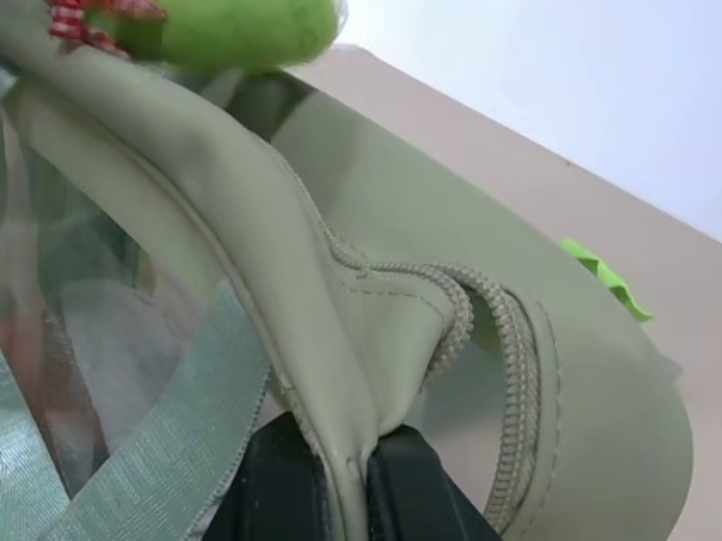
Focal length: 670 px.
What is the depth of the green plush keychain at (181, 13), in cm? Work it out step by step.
Actual span ≈ 7.1 cm
Endpoints: (53, 10), (339, 18)
Span in pixels = √((339 - 53)² + (18 - 10)²) = 286 px
Depth = focal length × actual span / span in pixels = 670 × 7.1 / 286 = 16.6 cm
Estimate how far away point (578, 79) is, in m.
0.612
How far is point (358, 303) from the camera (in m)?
0.099
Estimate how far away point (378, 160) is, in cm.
15.7
